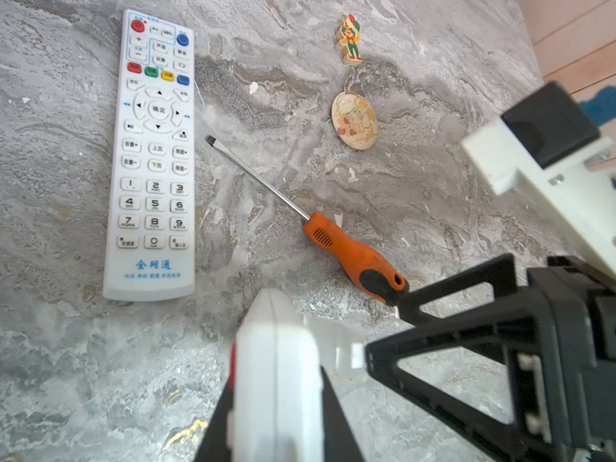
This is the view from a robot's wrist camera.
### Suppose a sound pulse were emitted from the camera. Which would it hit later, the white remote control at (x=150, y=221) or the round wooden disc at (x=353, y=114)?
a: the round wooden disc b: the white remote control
a

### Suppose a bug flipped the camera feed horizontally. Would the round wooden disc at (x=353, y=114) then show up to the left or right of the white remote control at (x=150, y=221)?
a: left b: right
a

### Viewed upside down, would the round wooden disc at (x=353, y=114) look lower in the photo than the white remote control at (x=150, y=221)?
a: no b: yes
b

